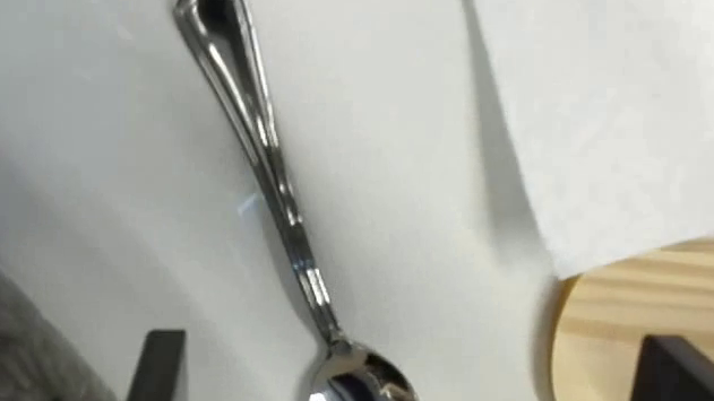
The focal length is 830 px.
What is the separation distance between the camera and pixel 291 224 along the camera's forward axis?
0.24 meters

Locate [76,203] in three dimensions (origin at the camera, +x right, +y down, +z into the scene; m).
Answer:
(-0.085, 0.001, 0.243)

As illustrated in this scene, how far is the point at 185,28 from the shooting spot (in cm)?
22.2

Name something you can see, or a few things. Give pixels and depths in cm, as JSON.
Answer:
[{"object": "spoon", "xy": [291, 225], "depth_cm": 23.8}, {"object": "white tabletop", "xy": [390, 151], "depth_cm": 23.3}]

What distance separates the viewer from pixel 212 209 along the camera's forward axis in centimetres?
24.2

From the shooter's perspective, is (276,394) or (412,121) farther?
(276,394)

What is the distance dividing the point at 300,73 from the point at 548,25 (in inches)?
2.48

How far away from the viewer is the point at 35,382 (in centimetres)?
18.8

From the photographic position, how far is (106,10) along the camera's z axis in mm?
223

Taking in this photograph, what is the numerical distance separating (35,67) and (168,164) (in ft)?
0.15

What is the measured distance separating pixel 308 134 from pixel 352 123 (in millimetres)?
13

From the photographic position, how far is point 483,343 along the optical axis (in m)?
0.25

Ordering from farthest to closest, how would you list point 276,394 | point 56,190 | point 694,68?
point 276,394 → point 56,190 → point 694,68

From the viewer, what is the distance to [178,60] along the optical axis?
0.23 meters

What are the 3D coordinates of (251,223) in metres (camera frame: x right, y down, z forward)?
(-0.031, 0.007, 0.243)

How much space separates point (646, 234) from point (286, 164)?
0.326ft

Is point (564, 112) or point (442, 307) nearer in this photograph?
point (564, 112)

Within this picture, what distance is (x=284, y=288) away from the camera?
250 millimetres
